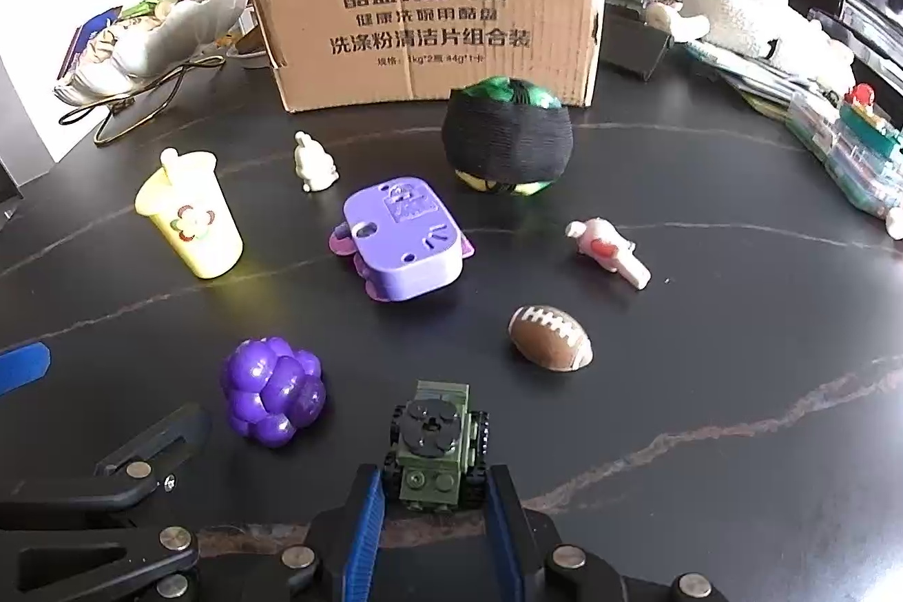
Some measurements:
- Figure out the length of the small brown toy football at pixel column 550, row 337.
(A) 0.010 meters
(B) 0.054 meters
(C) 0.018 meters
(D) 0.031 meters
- (D) 0.031 meters
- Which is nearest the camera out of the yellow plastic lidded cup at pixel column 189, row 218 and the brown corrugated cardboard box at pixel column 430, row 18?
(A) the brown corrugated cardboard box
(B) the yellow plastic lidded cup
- (B) the yellow plastic lidded cup
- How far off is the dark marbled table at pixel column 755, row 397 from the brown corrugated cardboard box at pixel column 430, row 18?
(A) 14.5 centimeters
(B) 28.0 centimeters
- (B) 28.0 centimeters
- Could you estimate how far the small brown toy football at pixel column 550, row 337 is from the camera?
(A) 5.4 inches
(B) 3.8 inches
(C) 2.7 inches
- (A) 5.4 inches
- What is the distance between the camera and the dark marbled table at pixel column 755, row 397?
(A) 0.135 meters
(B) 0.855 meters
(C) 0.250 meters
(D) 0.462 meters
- (A) 0.135 meters
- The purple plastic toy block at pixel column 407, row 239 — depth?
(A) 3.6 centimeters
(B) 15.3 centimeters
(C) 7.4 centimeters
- (B) 15.3 centimeters
